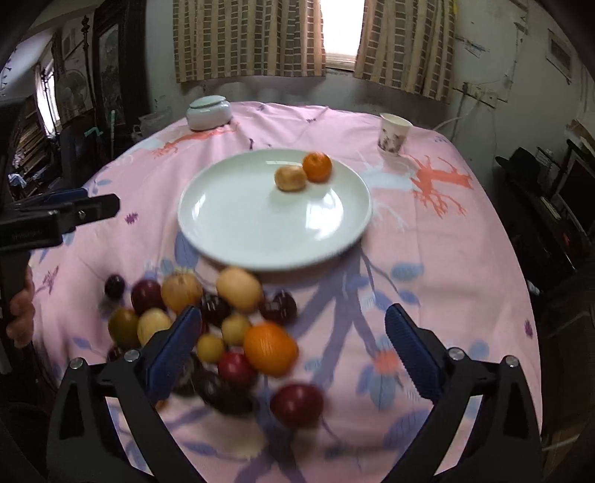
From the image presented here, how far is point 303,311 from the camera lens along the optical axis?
21.4 centimetres

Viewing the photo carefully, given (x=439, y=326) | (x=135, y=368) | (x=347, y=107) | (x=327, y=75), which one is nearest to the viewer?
(x=135, y=368)

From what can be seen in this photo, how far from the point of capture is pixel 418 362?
0.230ft

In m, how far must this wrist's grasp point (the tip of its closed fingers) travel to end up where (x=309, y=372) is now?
0.085

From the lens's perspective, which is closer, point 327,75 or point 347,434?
point 347,434

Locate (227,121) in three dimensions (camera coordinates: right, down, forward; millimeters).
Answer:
(-198, -361, 591)

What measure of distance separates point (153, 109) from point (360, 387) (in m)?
1.983

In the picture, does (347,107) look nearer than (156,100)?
Yes

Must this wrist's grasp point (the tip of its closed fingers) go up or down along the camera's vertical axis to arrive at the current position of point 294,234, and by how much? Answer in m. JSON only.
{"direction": "up", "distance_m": 0.047}

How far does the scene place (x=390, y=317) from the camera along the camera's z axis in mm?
101

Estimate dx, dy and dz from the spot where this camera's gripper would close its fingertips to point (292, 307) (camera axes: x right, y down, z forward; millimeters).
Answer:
(-3, 21, 69)

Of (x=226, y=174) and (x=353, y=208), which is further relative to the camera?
(x=226, y=174)

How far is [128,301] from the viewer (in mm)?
206

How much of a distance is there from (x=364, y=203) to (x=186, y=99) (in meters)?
1.544

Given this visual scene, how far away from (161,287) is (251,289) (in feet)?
0.311

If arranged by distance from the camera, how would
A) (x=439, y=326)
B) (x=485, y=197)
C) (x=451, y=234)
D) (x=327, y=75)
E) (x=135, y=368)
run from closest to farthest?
(x=135, y=368) → (x=439, y=326) → (x=451, y=234) → (x=485, y=197) → (x=327, y=75)

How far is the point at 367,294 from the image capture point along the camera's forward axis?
0.737 feet

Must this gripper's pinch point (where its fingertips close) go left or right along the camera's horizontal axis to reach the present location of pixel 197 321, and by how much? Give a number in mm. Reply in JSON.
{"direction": "left", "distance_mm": 50}

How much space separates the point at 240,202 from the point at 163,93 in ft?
5.262

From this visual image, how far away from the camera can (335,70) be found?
0.901 meters

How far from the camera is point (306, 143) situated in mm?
477

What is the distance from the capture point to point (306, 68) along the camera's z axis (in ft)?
2.844

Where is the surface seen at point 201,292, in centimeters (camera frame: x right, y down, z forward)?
(-9.0, 4.8, 20.7)

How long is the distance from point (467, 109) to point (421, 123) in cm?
29.0

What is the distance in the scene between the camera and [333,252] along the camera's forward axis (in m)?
0.221

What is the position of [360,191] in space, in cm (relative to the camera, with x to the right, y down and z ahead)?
(9.1, -7.1, 30.4)

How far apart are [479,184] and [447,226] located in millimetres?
250
